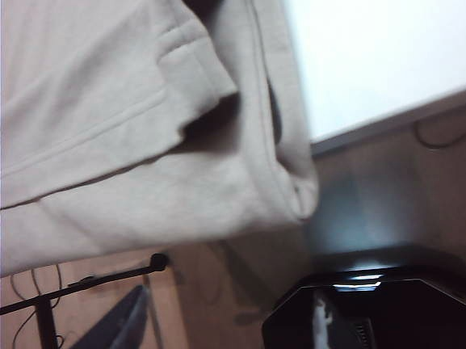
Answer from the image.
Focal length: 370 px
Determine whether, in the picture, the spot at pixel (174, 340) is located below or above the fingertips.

below

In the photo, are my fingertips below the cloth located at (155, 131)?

yes

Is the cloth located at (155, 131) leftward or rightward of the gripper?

left

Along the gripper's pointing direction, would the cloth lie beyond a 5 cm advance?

yes

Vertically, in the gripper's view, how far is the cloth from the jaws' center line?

1.0 cm up

